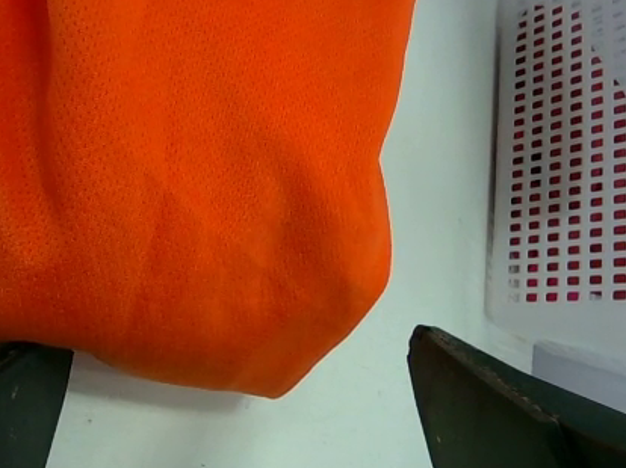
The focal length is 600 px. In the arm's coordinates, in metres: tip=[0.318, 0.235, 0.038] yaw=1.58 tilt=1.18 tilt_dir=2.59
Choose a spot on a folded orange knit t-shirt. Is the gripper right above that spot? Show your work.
Folded orange knit t-shirt: pixel (148, 123)
Where the gripper would land: (233, 338)
Gap right in the picture: about -0.034 m
Gap up in the picture: about 0.046 m
Picture right, in the arm's axes = (cos(yaw), sin(yaw)) = (cos(1.58), sin(1.58)) = (-0.009, 1.000)
Picture up, in the arm's axes = (-sin(yaw), cos(yaw)) = (-1.000, -0.009)
Move = gap right * picture right + gap up * picture up = -0.034 * (-0.009, 1.000) + 0.046 * (-1.000, -0.009) = (-0.046, -0.034) m
Goal = tip + move = (0.318, 0.235) + (-0.046, -0.034) = (0.272, 0.201) m
Length of the move = sqrt((-0.046)^2 + (-0.034)^2) = 0.057 m
Lined up (within 0.02 m)? 0.057 >= 0.02, so no
